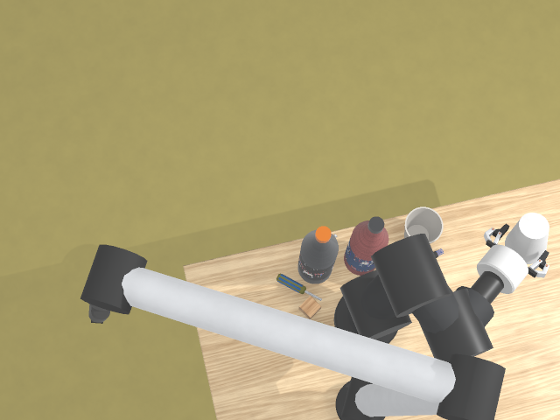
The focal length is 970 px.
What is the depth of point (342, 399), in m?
2.020
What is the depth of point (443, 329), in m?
1.718
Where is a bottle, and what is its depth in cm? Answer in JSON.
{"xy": [365, 245], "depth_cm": 192.5}
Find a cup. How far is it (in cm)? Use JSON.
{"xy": [423, 223], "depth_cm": 214.3}
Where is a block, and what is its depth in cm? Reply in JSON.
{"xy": [310, 307], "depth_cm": 207.2}
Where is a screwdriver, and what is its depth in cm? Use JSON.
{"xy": [294, 285], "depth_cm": 209.9}
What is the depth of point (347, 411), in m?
1.914
